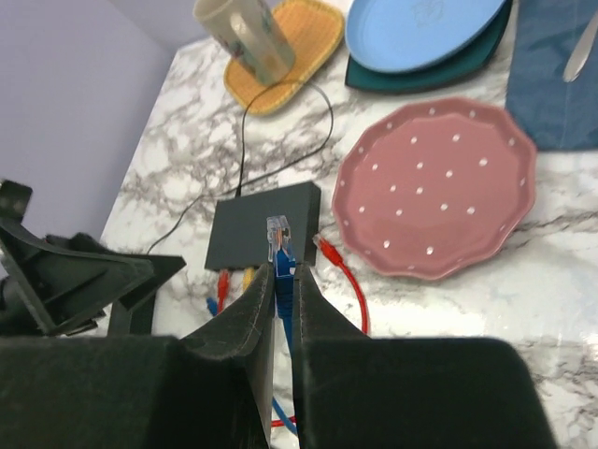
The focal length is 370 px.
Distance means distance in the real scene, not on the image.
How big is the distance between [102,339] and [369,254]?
34.5cm

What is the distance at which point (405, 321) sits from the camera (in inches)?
13.48

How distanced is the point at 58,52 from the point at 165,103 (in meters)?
0.204

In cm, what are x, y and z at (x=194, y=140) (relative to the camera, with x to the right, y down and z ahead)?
(-19.2, -15.4, 65.7)

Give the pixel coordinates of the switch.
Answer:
(266, 225)

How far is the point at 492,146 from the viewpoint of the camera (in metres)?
0.345

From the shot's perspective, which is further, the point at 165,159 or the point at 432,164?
the point at 165,159

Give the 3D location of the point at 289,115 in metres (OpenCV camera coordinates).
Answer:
(-0.018, -0.163, 0.538)

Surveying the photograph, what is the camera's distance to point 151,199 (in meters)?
0.667

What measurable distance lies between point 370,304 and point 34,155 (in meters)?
0.660

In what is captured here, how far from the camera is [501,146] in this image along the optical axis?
34.0cm

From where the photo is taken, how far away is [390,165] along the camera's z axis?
40.1 centimetres

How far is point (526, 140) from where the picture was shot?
12.48 inches

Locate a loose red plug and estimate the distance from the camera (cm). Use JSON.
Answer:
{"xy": [324, 247], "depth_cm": 40.8}

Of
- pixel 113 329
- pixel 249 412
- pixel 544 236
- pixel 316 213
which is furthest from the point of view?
pixel 113 329

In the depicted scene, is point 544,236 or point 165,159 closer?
point 544,236

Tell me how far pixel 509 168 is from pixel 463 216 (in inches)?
2.29

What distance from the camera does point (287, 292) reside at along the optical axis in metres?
0.144

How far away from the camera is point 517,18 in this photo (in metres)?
0.386
